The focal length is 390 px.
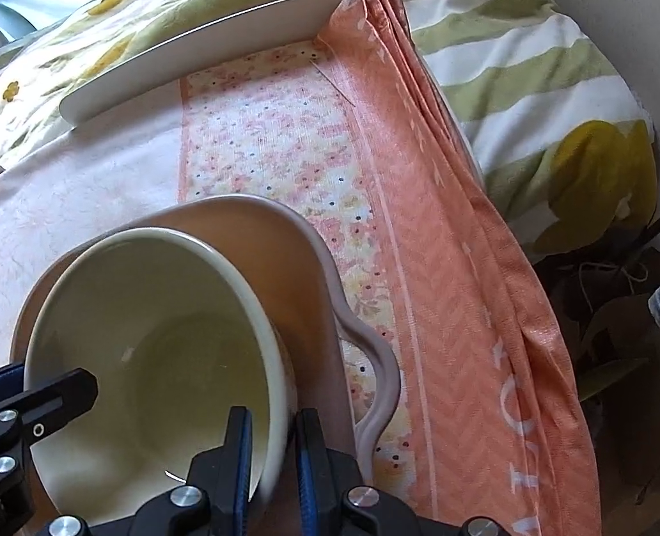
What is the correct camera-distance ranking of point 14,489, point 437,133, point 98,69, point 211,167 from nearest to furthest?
point 14,489 < point 437,133 < point 211,167 < point 98,69

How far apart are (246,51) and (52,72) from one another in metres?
0.815

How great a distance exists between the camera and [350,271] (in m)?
0.182

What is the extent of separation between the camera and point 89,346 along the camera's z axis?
0.129 metres

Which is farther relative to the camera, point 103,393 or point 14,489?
point 103,393

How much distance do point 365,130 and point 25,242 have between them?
0.261 metres

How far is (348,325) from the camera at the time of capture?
120 millimetres

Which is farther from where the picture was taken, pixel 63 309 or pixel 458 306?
pixel 458 306

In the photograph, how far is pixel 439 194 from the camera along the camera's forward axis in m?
0.178

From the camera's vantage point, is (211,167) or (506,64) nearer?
(211,167)

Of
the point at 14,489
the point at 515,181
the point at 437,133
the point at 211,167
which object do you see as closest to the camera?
the point at 14,489

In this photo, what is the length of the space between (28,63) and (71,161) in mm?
902

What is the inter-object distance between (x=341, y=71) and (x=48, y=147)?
25.6 centimetres

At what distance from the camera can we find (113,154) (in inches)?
9.83

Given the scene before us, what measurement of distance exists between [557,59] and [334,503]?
57.2 cm

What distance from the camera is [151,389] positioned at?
13.9cm

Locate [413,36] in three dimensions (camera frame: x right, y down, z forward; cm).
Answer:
(12.9, -32.9, 48.1)

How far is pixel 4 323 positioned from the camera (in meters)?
0.213

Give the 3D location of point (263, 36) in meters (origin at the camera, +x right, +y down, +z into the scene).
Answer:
(-0.041, -0.170, 0.249)

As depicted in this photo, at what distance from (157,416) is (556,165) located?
452 millimetres

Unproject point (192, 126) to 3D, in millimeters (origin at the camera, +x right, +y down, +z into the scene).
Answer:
(-89, -98, 243)

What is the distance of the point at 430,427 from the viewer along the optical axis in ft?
0.488

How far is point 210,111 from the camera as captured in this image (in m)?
0.246
